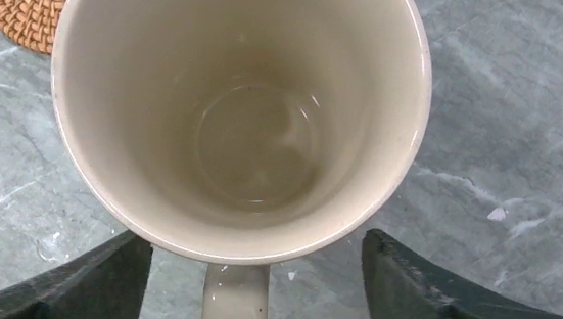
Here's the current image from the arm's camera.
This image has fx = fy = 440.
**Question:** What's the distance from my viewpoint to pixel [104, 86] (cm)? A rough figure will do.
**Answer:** roughly 12 cm

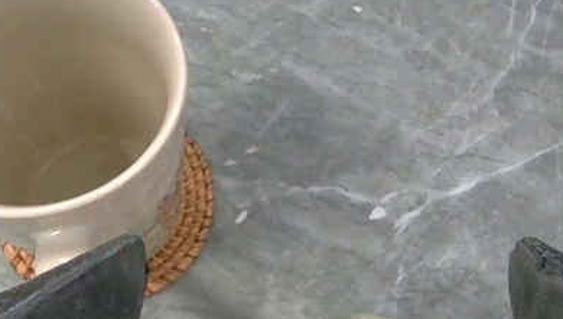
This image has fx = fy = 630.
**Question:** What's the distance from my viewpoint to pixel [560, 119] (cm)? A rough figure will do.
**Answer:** roughly 38 cm

